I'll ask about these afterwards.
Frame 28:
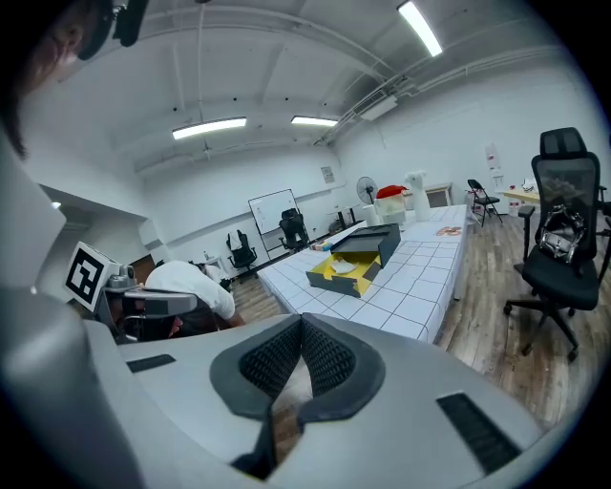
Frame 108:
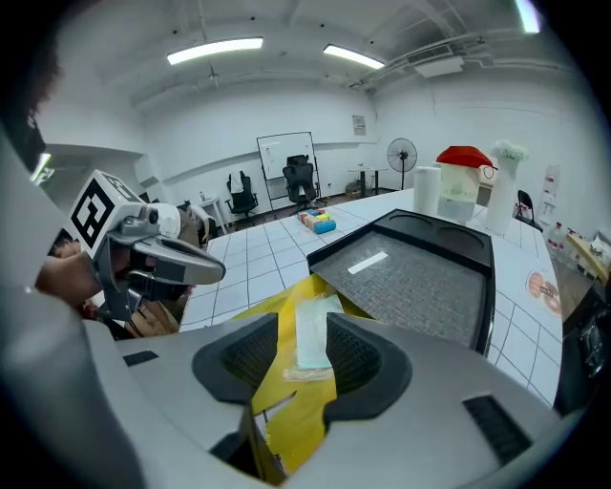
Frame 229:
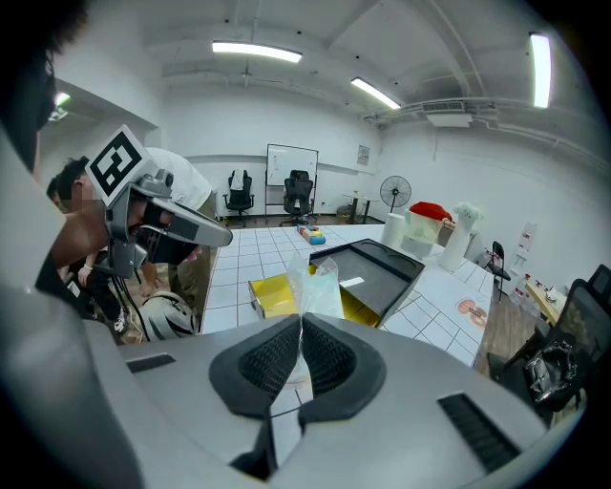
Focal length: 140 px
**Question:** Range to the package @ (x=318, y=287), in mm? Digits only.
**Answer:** 131

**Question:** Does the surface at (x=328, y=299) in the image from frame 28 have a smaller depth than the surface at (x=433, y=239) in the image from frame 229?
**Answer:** yes

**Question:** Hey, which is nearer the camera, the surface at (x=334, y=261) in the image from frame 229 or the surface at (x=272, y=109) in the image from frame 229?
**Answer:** surface at (x=334, y=261) in the image from frame 229

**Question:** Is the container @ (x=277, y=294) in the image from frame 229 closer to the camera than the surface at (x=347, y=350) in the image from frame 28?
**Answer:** no

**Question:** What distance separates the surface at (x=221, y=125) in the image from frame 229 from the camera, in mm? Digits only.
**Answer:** 2332

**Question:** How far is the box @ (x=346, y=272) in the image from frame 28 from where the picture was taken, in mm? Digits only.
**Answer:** 465

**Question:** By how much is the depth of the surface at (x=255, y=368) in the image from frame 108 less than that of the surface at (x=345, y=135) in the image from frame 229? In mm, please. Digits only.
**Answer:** 3221

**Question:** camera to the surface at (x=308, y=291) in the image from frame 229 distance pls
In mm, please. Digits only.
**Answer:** 126

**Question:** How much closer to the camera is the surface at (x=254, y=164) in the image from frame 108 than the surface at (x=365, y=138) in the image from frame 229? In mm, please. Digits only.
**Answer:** 662

